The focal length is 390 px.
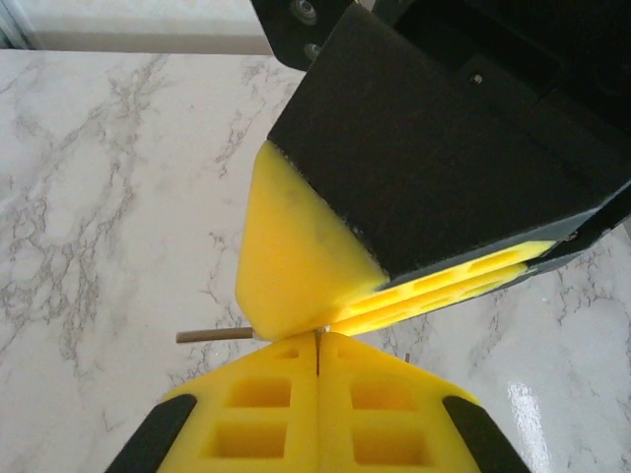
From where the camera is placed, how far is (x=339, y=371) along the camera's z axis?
2.87 inches

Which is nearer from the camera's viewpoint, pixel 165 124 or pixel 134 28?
pixel 165 124

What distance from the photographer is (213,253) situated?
31.8 centimetres

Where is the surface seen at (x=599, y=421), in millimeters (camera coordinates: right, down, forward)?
(186, 121, 249)

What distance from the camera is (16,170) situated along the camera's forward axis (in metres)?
0.369

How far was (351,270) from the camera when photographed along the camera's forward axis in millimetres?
65

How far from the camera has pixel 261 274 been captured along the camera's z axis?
7.9 centimetres

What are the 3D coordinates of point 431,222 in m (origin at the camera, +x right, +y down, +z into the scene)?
(0.018, -0.002, 0.061)

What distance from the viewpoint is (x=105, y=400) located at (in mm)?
255

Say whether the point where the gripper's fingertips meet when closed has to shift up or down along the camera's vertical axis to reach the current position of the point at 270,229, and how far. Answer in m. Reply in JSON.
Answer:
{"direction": "up", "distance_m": 0.031}

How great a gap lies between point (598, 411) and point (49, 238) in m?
0.435

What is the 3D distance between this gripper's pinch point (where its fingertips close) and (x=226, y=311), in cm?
20.8

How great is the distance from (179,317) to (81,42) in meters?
0.472

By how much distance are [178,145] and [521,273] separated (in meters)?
0.365

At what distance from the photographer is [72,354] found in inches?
10.72

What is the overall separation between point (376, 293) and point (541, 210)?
2.9 cm

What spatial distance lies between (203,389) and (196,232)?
0.277 metres

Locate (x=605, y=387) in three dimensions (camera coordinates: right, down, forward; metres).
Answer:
(0.198, 0.104, 0.260)

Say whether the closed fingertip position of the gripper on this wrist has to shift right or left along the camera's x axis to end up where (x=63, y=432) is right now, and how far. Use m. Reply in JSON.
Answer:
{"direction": "left", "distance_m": 0.162}

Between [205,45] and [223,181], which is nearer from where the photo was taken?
[223,181]

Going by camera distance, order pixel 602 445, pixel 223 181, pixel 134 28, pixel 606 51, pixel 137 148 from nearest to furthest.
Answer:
pixel 606 51, pixel 602 445, pixel 223 181, pixel 137 148, pixel 134 28

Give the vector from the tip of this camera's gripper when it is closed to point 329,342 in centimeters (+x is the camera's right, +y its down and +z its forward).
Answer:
(0.2, -0.6, -1.1)

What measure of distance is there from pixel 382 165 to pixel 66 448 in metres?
0.282

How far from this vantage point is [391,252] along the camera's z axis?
6.2cm

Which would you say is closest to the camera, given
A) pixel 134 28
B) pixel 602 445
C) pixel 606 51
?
pixel 606 51

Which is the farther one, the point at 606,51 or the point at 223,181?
the point at 223,181

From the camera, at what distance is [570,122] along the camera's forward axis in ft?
0.207
